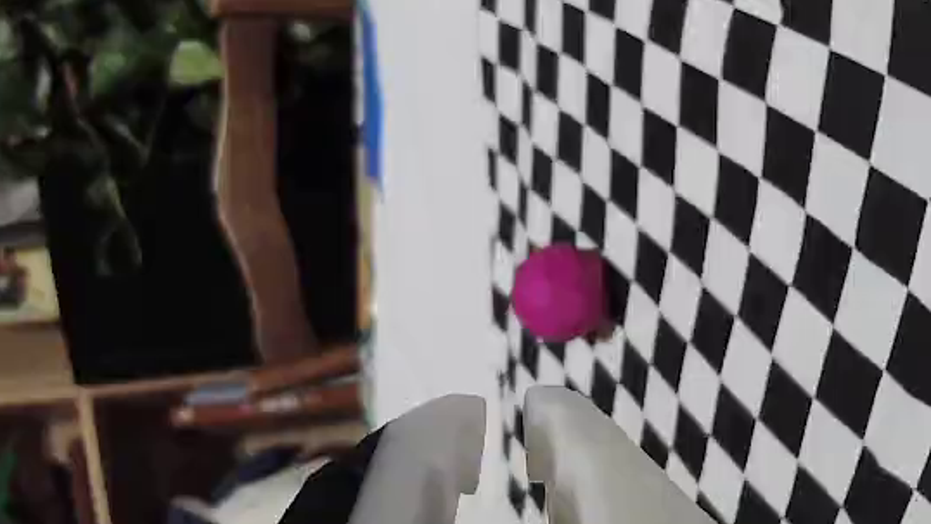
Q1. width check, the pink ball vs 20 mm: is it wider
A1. Yes.

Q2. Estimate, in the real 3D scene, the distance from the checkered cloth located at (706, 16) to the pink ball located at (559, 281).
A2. Around 105 mm.

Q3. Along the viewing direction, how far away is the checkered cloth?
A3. Around 238 mm.

